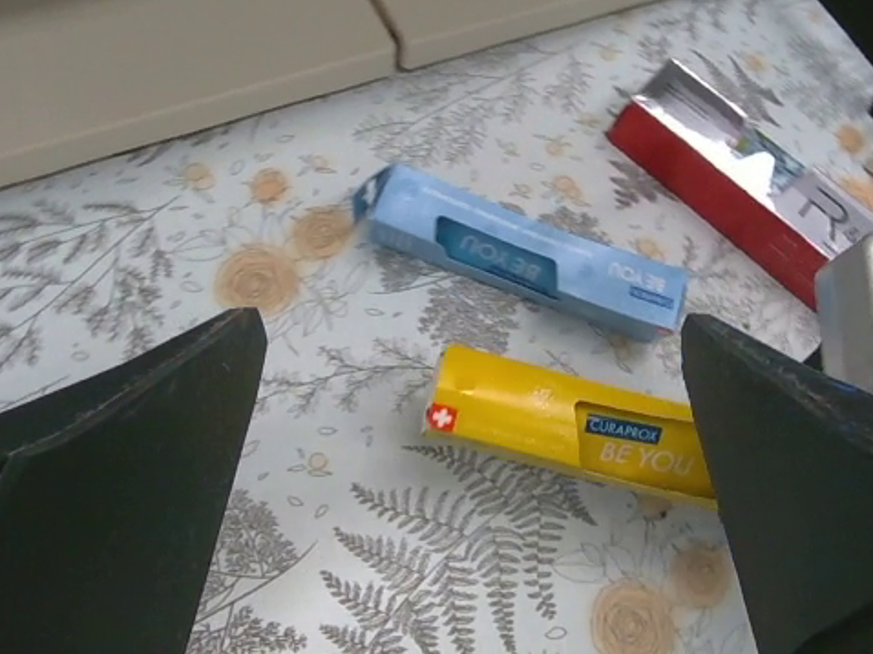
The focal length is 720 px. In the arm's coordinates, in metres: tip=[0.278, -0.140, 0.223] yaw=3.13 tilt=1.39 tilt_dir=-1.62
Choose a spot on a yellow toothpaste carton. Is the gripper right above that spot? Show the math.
Yellow toothpaste carton: at (546, 417)
Where the gripper would land: (382, 493)
Offset right in the image ≈ 0.059 m
Offset up in the image ≈ 0.022 m
Image right, in the arm's axes = (cos(yaw), sin(yaw)) = (cos(3.13), sin(3.13)) = (-1.000, 0.012)
Image up, in the arm's axes = (-sin(yaw), cos(yaw)) = (-0.012, -1.000)
Move = offset right × image right + offset up × image up = 0.059 × (-1.000, 0.012) + 0.022 × (-0.012, -1.000) = (-0.059, -0.021) m
New position = tip + move = (0.278, -0.140) + (-0.059, -0.021) = (0.219, -0.161) m
Length of the move = √((-0.059)² + (-0.021)²) = 0.063 m
Lined up (within 0.02 m)? 0.063 ≥ 0.02, so no
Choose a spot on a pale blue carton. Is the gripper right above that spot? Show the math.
Pale blue carton: at (627, 293)
Where the gripper would land: (382, 493)
Offset right in the image ≈ 0.109 m
Offset up in the image ≈ 0.090 m
Image right, in the arm's axes = (cos(yaw), sin(yaw)) = (cos(3.13), sin(3.13)) = (-1.000, 0.012)
Image up, in the arm's axes = (-sin(yaw), cos(yaw)) = (-0.012, -1.000)
Move = offset right × image right + offset up × image up = 0.109 × (-1.000, 0.012) + 0.090 × (-0.012, -1.000) = (-0.110, -0.089) m
New position = tip + move = (0.278, -0.140) + (-0.110, -0.089) = (0.168, -0.229) m
Length of the move = √((-0.110)² + (-0.089)²) = 0.141 m
Lined up (within 0.02 m)? 0.141 ≥ 0.02, so no
